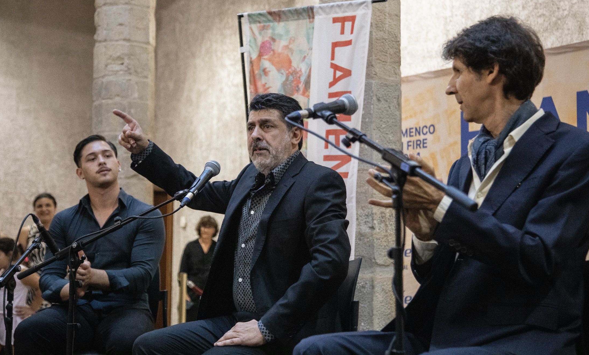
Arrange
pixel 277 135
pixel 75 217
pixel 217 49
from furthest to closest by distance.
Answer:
pixel 217 49 → pixel 75 217 → pixel 277 135

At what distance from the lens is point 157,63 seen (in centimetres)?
957

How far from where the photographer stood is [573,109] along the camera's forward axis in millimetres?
4435

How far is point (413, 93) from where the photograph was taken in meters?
5.48

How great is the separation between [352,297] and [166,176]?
3.24ft

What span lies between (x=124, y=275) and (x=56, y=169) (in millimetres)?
6493

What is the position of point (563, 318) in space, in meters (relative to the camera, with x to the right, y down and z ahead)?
(0.76, 0.40, 1.83)

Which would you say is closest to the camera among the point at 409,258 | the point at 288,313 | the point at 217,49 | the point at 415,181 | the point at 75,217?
the point at 415,181

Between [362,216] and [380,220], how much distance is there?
10 centimetres

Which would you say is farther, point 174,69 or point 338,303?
point 174,69

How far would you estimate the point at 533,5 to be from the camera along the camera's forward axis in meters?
5.66

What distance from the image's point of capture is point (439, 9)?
652 centimetres

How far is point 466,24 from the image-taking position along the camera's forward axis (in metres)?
6.21

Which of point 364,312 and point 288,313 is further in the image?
point 364,312

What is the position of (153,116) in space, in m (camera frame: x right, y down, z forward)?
(-1.57, -0.68, 7.27)

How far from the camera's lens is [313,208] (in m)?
2.62

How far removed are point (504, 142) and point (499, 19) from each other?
408mm

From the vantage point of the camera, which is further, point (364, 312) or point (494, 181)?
point (364, 312)

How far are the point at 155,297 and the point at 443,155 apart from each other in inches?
107

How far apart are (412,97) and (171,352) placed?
11.7 feet

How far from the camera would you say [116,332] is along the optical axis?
123 inches

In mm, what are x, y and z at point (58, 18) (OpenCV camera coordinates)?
(-3451, -2316, 9515)

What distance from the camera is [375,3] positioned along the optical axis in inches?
152
